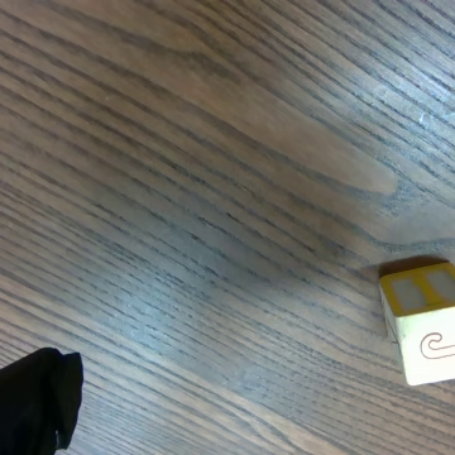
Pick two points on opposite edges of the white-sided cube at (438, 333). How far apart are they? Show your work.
Actual size ≈ 4.1 cm
Opposite edges: (425, 266), (448, 378)
Size in the image = √((448 − 425)² + (378 − 266)²) = 114 px
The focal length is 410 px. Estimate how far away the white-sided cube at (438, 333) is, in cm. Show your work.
Depth = focal length × actual size / size in the image = 410 × 4.1 / 114 = 14.7 cm
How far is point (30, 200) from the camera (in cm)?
16.2
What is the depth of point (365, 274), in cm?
16.7
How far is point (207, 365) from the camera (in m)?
0.187
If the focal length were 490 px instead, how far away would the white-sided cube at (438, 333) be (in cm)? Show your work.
Depth = focal length × actual size / size in the image = 490 × 4.1 / 114 = 17.6 cm
